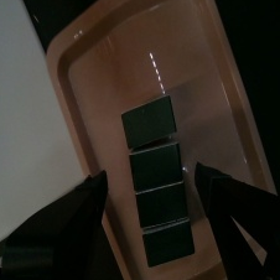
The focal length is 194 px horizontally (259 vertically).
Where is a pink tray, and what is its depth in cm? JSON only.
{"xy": [94, 71], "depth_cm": 17.7}
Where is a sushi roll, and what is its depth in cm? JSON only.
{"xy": [155, 182], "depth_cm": 14.8}
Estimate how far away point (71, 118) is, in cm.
17.1
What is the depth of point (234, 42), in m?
0.18
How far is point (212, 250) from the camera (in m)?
0.19
